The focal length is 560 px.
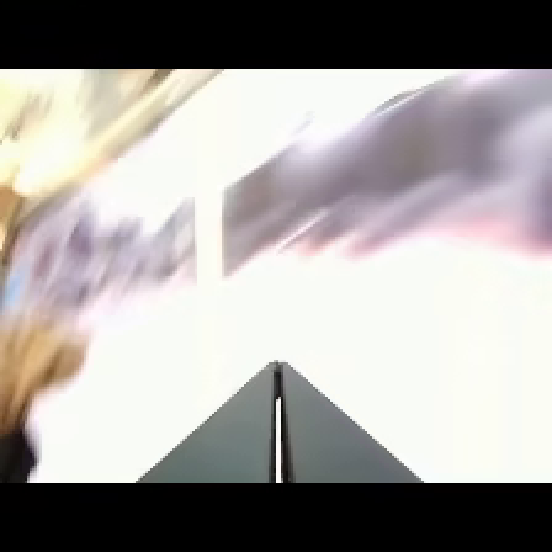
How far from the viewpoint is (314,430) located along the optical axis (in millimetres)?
127

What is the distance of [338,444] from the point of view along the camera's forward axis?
4.63 inches

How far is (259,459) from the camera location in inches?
4.43

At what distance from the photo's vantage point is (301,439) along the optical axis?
4.95 inches

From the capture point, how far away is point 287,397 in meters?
0.148

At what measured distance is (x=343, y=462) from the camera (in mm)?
110
